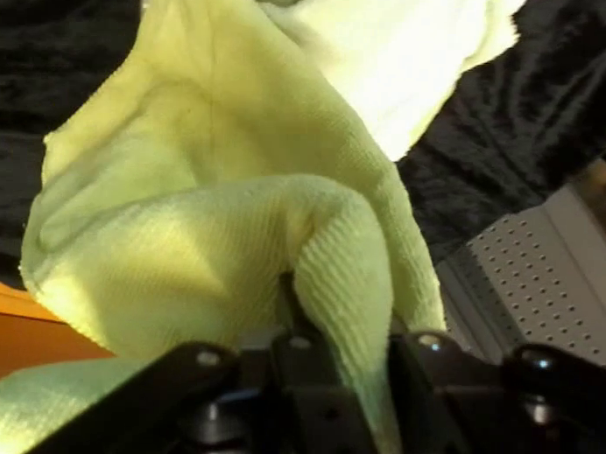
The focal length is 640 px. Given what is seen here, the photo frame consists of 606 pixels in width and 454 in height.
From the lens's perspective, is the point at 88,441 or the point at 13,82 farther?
the point at 13,82

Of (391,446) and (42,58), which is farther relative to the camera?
(42,58)

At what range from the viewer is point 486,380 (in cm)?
12.2

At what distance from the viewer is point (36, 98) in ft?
1.119

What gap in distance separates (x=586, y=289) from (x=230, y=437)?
105.9 cm

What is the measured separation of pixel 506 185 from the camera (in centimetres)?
46.6

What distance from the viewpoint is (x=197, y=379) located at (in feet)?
0.367

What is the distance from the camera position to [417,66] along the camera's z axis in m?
0.317

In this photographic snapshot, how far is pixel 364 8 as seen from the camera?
0.898 ft

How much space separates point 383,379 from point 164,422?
0.051 m

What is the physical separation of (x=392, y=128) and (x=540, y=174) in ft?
0.509

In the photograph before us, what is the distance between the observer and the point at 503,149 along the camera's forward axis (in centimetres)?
44.0

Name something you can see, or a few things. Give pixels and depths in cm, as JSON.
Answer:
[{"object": "cloth", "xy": [210, 129], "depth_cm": 20.4}]

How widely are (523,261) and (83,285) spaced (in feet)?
3.626

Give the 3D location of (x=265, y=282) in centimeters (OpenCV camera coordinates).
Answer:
(-1.0, 1.4, 16.1)

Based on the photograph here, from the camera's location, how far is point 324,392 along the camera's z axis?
10.5 centimetres

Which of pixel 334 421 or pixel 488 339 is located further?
pixel 488 339

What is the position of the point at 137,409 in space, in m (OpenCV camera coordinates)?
(-0.027, 0.030, 0.102)
